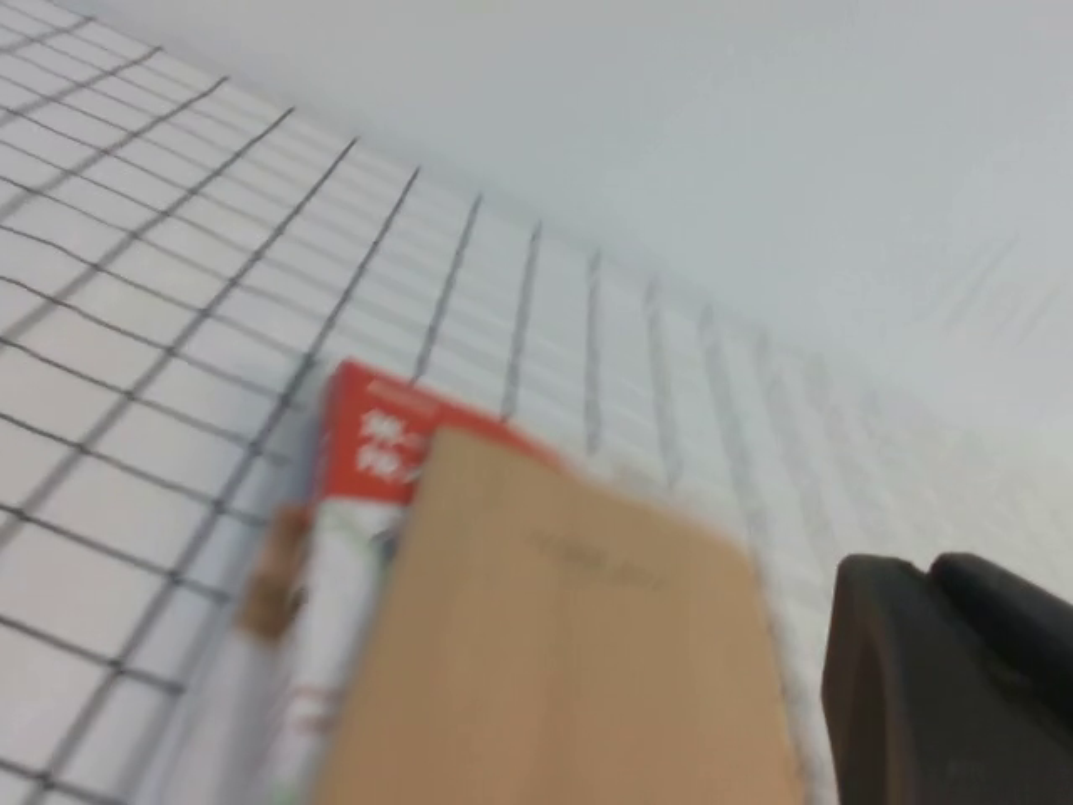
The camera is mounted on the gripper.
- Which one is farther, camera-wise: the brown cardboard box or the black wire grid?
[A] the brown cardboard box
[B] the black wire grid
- [B] the black wire grid
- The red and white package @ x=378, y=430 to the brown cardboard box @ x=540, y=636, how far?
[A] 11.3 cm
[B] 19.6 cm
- [A] 11.3 cm
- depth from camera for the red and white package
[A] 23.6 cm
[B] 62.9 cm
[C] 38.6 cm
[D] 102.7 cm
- [C] 38.6 cm
